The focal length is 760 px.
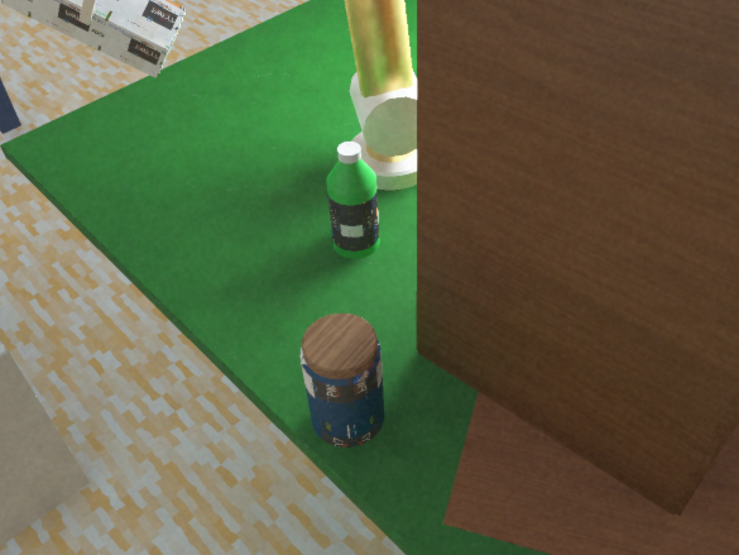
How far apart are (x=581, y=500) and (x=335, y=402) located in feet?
0.918

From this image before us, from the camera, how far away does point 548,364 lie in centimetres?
78.2

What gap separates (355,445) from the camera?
33.61 inches

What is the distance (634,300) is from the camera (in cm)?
64.9

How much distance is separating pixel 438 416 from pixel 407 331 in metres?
0.132

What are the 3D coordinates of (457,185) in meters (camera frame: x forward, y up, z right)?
(0.714, 0.087, 0.083)

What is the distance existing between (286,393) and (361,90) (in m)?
0.459

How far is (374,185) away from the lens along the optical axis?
100.0cm

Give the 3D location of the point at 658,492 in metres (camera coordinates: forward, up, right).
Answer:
(0.784, -0.220, 0.296)

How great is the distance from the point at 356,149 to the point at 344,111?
1.240ft

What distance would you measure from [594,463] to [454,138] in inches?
15.64

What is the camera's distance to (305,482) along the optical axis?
188.2cm

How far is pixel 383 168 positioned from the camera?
1.153 m

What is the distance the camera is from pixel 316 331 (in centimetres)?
79.4

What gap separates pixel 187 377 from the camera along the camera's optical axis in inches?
83.46

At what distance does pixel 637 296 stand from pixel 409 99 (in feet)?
1.730

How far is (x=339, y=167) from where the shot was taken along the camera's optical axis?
0.984 m

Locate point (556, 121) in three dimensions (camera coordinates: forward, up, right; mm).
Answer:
(593, 122, 146)
